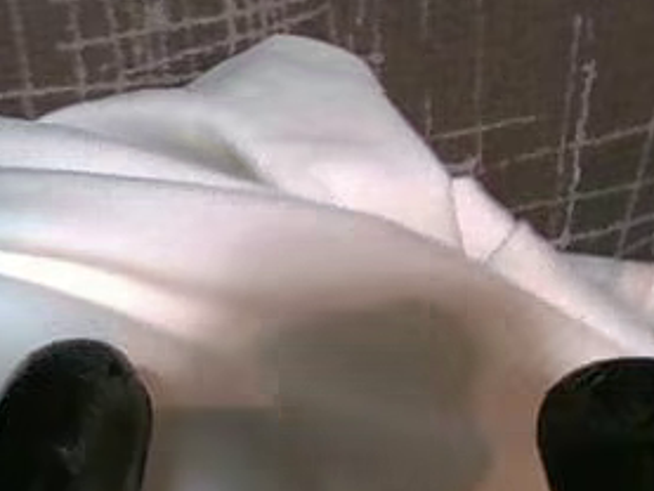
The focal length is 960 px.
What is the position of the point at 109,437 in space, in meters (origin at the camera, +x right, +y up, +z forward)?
(-0.020, -0.017, 0.084)

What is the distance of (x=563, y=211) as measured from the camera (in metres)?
0.33

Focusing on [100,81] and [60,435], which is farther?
[100,81]

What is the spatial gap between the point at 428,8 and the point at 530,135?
0.189 feet

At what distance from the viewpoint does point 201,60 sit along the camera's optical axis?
0.856ft

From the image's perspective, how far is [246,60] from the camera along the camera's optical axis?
0.754ft

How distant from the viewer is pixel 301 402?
0.423 ft

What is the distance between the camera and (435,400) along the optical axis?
13.4 centimetres

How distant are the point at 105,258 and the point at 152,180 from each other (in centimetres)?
2.0

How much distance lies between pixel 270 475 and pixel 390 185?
0.09 meters

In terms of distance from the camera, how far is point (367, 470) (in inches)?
4.84

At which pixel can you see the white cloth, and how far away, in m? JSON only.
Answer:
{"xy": [230, 308], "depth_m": 0.143}

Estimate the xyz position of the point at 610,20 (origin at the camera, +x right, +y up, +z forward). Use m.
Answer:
(0.088, 0.069, 0.310)

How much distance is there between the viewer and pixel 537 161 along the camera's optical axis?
320 millimetres

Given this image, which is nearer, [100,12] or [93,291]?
[93,291]

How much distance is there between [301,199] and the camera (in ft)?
0.54

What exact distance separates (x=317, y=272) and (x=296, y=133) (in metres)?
0.06
